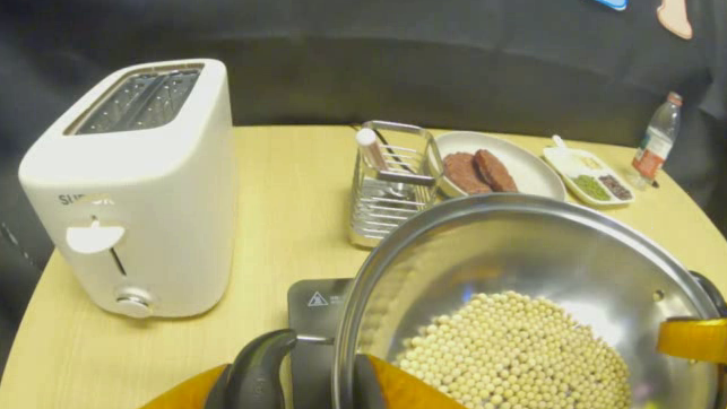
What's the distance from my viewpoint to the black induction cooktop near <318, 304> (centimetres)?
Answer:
27.5 centimeters.
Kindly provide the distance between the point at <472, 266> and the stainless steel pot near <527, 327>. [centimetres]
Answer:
7.4 centimeters.
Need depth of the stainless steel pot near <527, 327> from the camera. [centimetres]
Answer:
24.7 centimeters.
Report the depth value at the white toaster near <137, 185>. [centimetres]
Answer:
18.1 centimeters.
